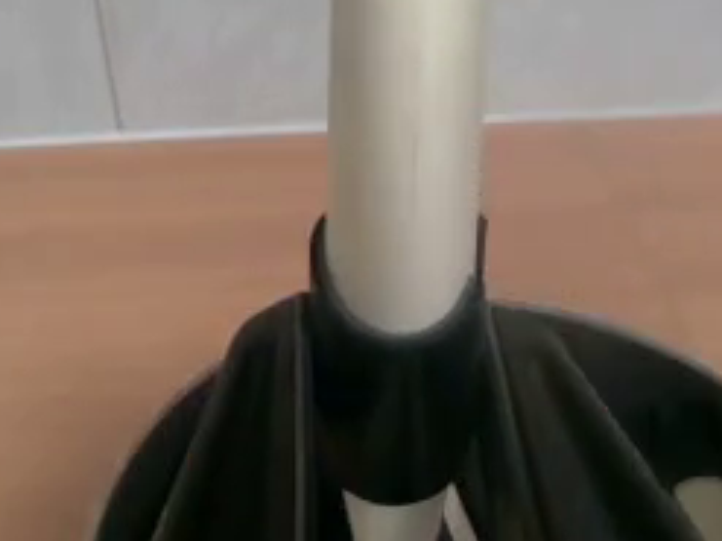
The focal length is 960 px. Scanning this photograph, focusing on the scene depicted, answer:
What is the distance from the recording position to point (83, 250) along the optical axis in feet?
1.684

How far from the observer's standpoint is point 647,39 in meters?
0.643

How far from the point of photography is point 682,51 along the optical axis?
0.654 metres

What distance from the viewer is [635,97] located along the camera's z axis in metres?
0.669

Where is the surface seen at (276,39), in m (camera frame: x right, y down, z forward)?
(-0.054, -0.142, 0.607)

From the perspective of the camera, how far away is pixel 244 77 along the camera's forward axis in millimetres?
619

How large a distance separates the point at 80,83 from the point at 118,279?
172 mm

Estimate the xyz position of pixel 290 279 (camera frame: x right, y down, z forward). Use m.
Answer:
(-0.038, 0.005, 0.503)

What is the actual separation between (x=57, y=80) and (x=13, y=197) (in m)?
0.093

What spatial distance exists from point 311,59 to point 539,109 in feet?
0.524

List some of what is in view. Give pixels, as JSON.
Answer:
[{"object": "pale round-handled utensil", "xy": [410, 48]}]

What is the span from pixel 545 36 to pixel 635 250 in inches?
6.60

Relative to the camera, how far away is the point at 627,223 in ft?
1.849

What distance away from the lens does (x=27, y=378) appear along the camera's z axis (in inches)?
16.98

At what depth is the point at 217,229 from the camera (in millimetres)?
535
